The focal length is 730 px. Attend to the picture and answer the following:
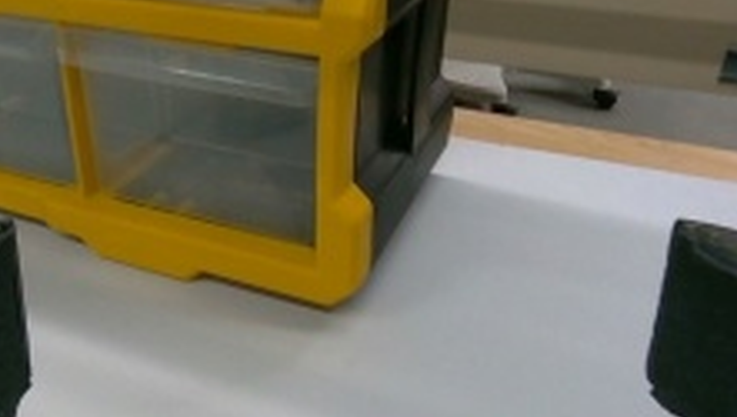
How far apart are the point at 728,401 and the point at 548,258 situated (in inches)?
10.17

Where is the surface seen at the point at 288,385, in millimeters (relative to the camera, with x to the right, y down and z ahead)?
(-29, 64, 260)

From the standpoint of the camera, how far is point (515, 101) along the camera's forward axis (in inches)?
84.41

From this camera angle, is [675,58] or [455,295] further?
[675,58]

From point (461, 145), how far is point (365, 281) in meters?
0.160

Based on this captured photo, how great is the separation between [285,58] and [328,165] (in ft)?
0.135

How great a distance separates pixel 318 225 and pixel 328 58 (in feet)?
0.216

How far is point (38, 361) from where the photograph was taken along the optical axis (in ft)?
0.850

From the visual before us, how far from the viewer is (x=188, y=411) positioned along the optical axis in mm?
244

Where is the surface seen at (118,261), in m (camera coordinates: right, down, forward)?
(-0.113, 0.024, 0.317)

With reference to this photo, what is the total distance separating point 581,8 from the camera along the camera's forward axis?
141.0cm

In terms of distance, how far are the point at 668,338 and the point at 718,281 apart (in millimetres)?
12

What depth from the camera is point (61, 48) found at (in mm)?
280

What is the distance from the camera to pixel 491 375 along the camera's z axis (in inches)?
10.73

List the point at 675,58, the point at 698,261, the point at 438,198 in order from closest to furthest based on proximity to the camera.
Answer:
the point at 698,261, the point at 438,198, the point at 675,58

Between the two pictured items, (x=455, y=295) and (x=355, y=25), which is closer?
(x=355, y=25)

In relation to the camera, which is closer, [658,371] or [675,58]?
[658,371]

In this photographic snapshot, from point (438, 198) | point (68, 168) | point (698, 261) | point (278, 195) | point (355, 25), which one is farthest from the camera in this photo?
point (438, 198)

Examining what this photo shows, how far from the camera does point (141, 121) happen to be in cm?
29.6

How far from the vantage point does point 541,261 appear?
0.342 m

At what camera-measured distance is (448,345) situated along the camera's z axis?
28.6cm

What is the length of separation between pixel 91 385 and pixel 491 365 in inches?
5.79

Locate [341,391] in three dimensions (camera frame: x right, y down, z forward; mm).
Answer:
(-10, 65, 258)
